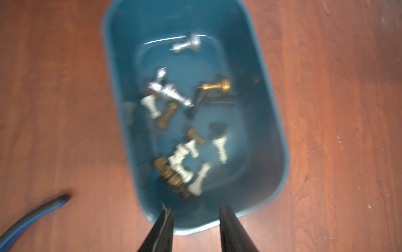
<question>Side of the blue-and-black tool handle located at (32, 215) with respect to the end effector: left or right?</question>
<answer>Left.</answer>
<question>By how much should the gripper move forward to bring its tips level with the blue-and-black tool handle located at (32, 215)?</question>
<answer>4 centimeters.</answer>
